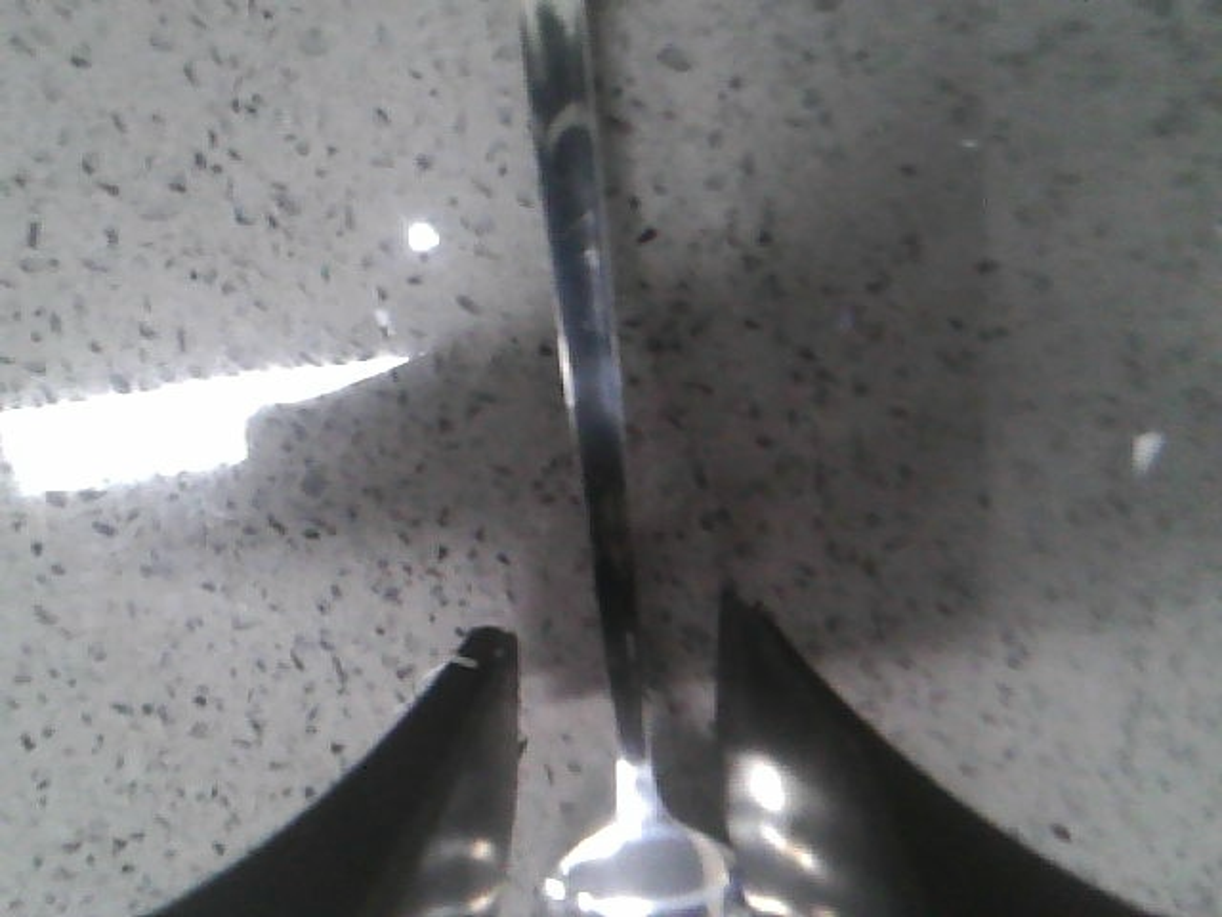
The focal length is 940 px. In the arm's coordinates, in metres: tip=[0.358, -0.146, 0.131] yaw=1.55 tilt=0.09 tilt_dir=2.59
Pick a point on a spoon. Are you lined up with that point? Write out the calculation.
Spoon: pixel (642, 868)
Going straight down, the gripper lands at: (620, 619)
Error right in the image ≈ 0.003 m
Error up in the image ≈ -0.039 m
Image right, in the arm's axes = (cos(yaw), sin(yaw)) = (cos(1.55), sin(1.55)) = (0.021, 1.000)
Image up, in the arm's axes = (-sin(yaw), cos(yaw)) = (-1.000, 0.021)
Move = error right × image right + error up × image up = 0.003 × (0.021, 1.000) + (-0.039) × (-1.000, 0.021) = (0.039, 0.002) m
Goal = tip + move = (0.358, -0.146) + (0.039, 0.002) = (0.397, -0.144) m
Length of the move = √(0.039² + 0.002²) = 0.039 m
Lined up (within 0.02 m)? 0.039 ≥ 0.02, so no
